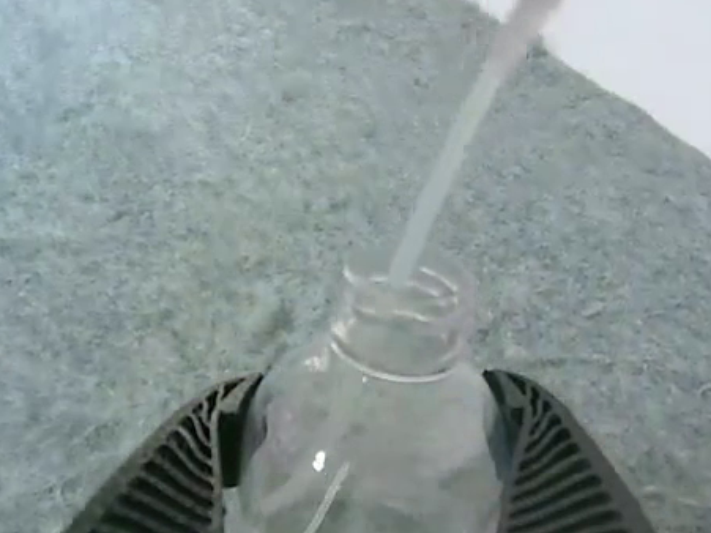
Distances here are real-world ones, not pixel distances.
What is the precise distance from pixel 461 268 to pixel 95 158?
184 millimetres

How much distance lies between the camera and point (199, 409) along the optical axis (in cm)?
11.3

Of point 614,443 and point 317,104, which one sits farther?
point 317,104

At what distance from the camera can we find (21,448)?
257 millimetres

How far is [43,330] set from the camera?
0.948ft

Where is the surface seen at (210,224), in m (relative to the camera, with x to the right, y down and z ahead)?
(-0.066, -0.019, 0.331)

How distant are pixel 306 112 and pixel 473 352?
0.169m

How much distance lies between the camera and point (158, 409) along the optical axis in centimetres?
27.1

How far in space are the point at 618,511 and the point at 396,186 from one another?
282 millimetres

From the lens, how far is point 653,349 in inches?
12.40

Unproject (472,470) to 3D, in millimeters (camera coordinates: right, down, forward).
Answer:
(20, 35, 123)

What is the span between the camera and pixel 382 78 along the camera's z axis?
0.422 meters

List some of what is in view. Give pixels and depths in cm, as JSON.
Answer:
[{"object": "bottle", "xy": [364, 475], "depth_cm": 12.5}]

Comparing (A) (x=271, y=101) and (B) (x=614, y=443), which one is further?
(A) (x=271, y=101)

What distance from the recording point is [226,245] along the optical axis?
1.065 ft

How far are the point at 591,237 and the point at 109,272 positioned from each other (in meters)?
0.231

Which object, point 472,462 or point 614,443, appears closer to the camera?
point 472,462

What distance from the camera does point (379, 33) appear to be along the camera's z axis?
0.455 meters
